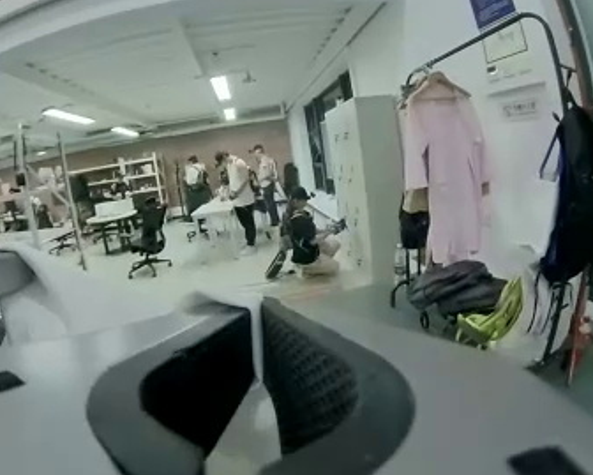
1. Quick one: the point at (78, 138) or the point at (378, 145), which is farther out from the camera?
The point at (78, 138).
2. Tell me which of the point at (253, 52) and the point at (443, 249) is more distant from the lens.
The point at (253, 52).
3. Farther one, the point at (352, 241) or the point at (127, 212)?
The point at (127, 212).
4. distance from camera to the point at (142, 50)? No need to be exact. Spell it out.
Two hundred twenty-two centimetres.
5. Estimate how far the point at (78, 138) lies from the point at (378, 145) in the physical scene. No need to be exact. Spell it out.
Five hundred fifty-one centimetres.
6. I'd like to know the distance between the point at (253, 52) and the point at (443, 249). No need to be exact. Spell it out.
Three hundred thirty-eight centimetres.
